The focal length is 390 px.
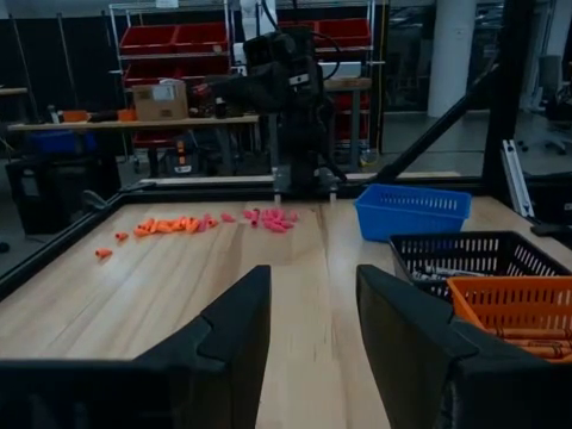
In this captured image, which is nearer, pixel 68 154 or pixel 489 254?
pixel 489 254

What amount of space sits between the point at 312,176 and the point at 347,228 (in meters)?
0.165

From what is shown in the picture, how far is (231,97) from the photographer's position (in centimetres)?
53.8

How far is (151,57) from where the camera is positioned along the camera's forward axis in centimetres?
350.2

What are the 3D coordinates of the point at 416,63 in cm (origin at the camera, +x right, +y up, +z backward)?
(167.8, 194.0, -496.2)

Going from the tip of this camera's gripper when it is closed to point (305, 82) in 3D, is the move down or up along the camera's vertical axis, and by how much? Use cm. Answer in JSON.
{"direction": "up", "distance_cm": 21.1}

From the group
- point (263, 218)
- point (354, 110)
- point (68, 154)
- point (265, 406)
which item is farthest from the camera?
point (354, 110)

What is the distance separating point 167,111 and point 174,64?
106.5cm

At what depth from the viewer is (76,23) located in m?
3.953

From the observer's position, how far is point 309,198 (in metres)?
0.761

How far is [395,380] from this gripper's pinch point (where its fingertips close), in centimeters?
3.5

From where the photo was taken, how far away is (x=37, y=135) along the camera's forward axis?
3.091m

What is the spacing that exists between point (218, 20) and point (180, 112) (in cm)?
169.2

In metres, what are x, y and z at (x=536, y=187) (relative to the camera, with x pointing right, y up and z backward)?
(0.476, 0.051, -0.728)

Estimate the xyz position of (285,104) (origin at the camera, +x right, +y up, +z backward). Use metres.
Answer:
(-0.001, 0.162, -0.570)

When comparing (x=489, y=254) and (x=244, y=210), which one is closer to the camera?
(x=489, y=254)

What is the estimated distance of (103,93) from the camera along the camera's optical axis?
4131 mm

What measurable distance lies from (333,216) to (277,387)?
1.299 ft

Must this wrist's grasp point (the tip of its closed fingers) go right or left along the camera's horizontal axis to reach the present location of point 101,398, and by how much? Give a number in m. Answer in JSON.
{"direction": "left", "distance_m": 0.026}

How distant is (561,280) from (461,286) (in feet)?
0.294

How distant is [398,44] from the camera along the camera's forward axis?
4.915 m

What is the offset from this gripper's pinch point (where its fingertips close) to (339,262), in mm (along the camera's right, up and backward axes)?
(60, -44, -403)

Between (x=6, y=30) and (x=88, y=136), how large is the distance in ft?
6.630

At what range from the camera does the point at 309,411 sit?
0.291 meters

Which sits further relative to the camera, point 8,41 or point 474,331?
point 8,41

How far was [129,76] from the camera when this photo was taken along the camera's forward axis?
3.620 metres

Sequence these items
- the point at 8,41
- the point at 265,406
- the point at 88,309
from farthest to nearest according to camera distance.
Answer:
the point at 8,41
the point at 88,309
the point at 265,406
